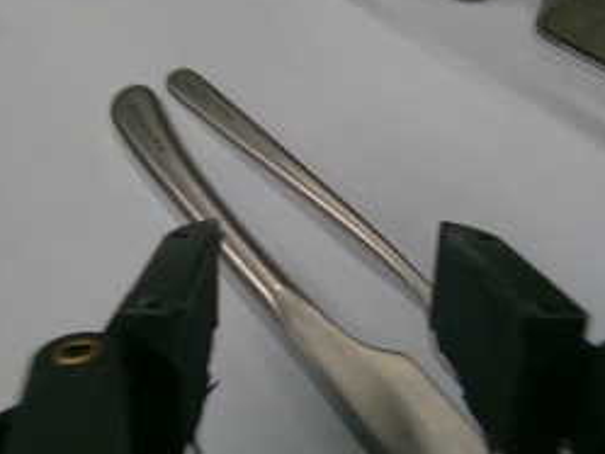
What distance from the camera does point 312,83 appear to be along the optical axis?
194 mm

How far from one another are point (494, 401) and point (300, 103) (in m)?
0.134

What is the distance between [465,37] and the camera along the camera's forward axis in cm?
20.0

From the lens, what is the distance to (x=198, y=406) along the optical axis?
0.268 feet

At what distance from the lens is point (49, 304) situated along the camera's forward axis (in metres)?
0.155

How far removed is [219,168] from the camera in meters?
0.177

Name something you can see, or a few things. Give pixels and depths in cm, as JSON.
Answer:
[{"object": "fork", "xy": [295, 178], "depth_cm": 17.0}, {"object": "knife", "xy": [307, 331], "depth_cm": 14.3}]

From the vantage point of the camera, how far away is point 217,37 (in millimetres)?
212

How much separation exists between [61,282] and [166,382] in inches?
4.04

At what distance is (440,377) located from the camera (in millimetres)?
136

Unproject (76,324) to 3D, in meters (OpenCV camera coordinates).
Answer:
(-0.066, 0.028, 0.150)

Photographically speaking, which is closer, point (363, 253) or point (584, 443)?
point (584, 443)

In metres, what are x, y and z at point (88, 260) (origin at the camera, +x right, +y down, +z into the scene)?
(-0.067, 0.011, 0.162)

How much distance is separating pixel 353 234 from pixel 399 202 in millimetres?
18

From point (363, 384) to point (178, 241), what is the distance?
6.7cm

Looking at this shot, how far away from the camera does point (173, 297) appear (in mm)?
75

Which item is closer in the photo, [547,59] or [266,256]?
[266,256]

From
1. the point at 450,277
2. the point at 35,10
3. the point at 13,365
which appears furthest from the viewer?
the point at 35,10
